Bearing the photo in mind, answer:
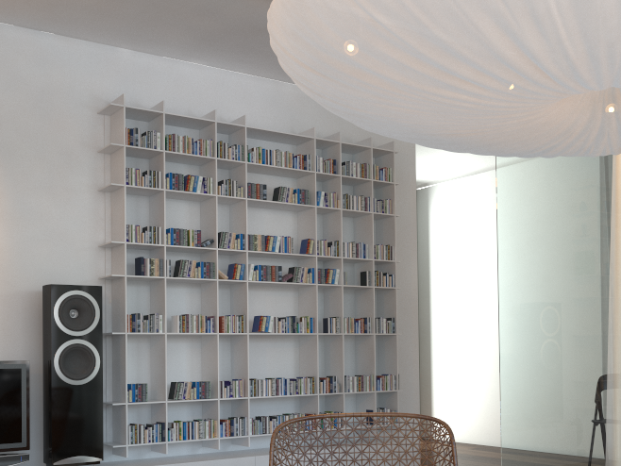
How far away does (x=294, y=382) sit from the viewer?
532 centimetres

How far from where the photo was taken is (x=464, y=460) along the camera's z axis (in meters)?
6.97

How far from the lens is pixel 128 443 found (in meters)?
4.71

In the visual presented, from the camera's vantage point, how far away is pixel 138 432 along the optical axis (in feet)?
15.5

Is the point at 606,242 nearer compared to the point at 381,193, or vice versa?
the point at 606,242

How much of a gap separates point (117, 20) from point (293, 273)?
182 centimetres

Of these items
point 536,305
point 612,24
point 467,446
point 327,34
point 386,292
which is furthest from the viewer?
point 467,446

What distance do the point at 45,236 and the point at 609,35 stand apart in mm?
3975

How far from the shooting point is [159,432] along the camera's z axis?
480 cm

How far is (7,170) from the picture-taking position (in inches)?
188

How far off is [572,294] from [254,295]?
104 inches

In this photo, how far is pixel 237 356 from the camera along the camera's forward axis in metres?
5.27

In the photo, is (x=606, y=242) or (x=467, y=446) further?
(x=467, y=446)

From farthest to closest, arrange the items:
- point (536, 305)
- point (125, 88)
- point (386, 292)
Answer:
point (386, 292)
point (125, 88)
point (536, 305)

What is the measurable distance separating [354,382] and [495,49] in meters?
4.32

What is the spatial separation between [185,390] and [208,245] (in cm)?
91

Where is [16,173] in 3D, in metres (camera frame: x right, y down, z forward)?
(-1.62, -0.32, 4.80)

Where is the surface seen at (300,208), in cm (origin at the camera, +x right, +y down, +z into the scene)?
(-6, -16, 565)

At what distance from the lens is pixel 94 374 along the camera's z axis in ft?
14.9

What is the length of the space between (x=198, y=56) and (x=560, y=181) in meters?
2.74

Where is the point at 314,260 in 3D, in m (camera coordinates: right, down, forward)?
(0.03, 0.19, 5.54)

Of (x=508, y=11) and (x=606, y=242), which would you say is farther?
(x=606, y=242)

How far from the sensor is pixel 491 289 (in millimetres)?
8225
